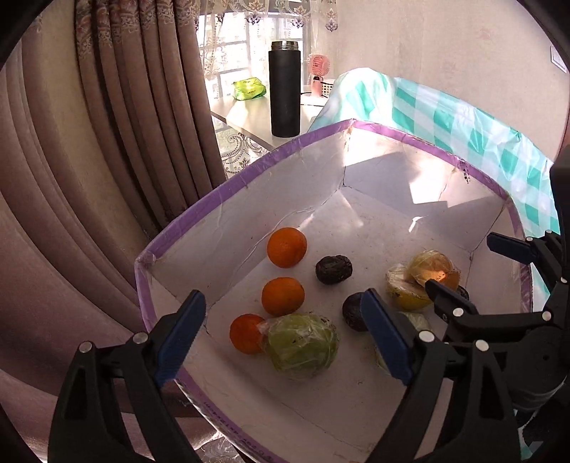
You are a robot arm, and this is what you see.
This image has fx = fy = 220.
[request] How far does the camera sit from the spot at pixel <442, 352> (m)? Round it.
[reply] 0.05 meters
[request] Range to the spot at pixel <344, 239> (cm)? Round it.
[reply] 27 centimeters
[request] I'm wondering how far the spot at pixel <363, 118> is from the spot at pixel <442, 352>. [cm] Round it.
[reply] 33 centimeters
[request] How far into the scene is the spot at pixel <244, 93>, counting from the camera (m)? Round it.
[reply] 0.72 meters
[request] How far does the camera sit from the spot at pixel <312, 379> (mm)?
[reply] 167 millimeters
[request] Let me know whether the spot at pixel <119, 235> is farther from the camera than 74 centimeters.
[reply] no
